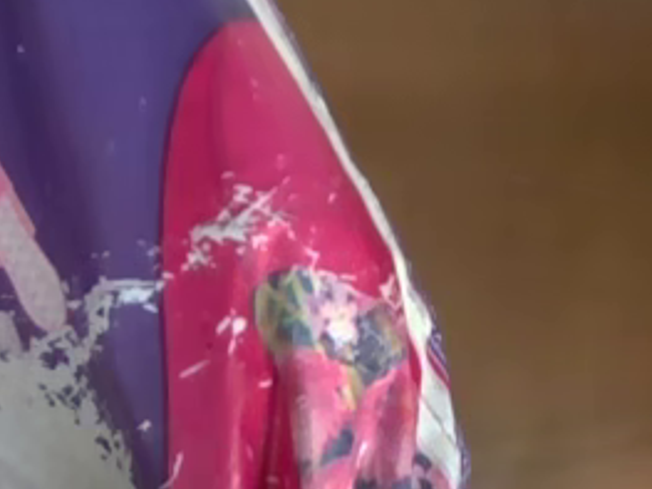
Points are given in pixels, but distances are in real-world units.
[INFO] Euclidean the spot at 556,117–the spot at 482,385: 23 cm
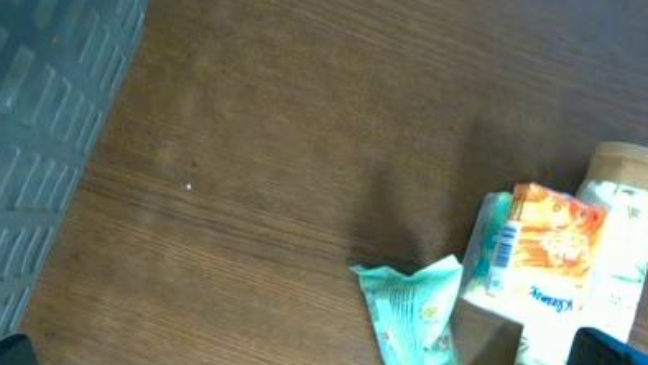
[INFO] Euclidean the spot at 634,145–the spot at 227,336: 30 cm
